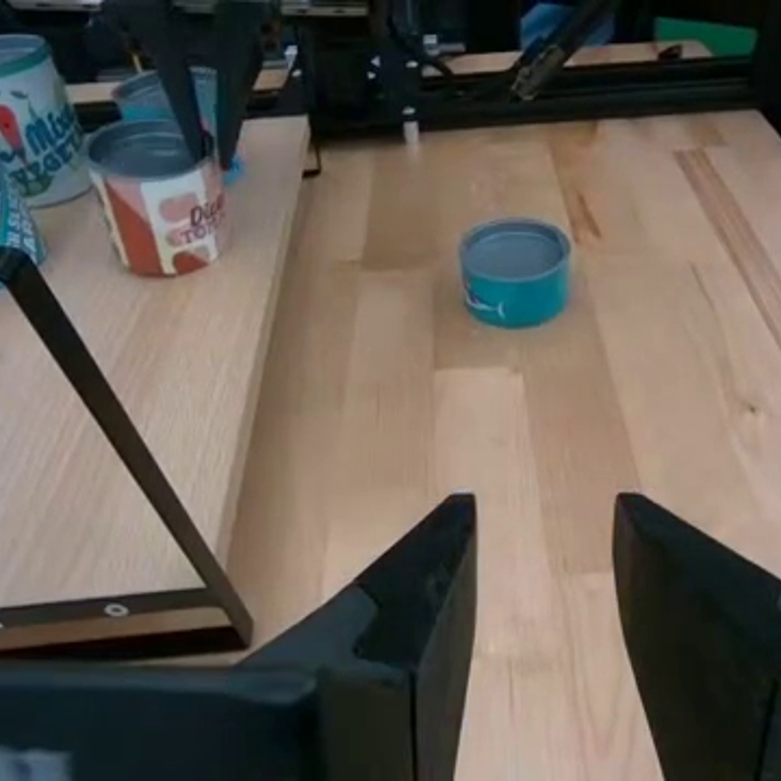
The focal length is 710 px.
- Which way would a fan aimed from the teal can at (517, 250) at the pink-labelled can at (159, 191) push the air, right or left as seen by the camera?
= left
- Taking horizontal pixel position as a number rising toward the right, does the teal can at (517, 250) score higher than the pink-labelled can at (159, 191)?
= yes
